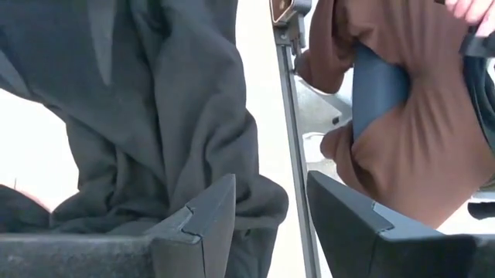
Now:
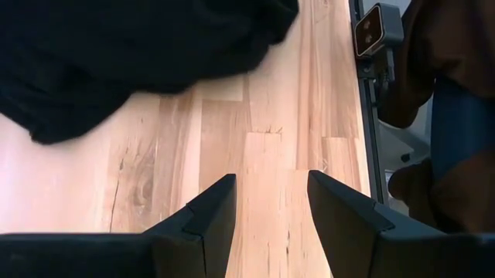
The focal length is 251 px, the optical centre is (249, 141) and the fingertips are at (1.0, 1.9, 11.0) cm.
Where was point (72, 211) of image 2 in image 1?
out of view
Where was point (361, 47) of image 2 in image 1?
[277, 14]
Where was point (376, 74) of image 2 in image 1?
[290, 41]
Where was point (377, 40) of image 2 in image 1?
[288, 6]
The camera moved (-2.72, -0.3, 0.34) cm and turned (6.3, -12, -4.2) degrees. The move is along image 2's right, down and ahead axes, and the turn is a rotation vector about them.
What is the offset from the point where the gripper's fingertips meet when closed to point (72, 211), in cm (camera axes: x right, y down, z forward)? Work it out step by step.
In image 1: out of view, so can't triangulate
Depth by eye ≈ 22.5 cm
Right of the camera ≈ -16.1 cm
Down from the camera ≈ 6.4 cm
Offset = (right, down, depth) − fingertips = (-16.1, 6.4, 22.5) − (1.0, 1.9, 11.0) = (-17.1, 4.5, 11.5) cm
Between the fingers? no
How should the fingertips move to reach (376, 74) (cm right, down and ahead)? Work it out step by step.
In image 1: (290, 41)
Lens distortion: small
With the camera's turn undone = (290, 41) rotated by (-6.3, 12, 4.2) degrees = (351, 72)
Parallax in x = 351 − 376 = -25 px
Pixels from centre = 351 − 249 = 102 px
Depth = (focal length × move right − pixels from centre × move ahead) / parallax = (251 × (-2.72) − 102 × 0.34) / (-25) = (-682.72 − 34.68) / (-25) = -717.4 / (-25) = 28.7 cm
Right of the camera = (x − centre x) × depth / focal length = (376 − 249) × 28.7 / 251 = 14.5 cm
Down from the camera = (y − centre y) × depth / focal length = (74 − 141) × 28.7 / 251 = -7.7 cm
Offset = (right, down, depth) − fingertips = (14.5, -7.7, 28.7) − (1.0, 1.9, 11.0) = (13.5, -9.6, 17.7) cm
Between the fingers? no
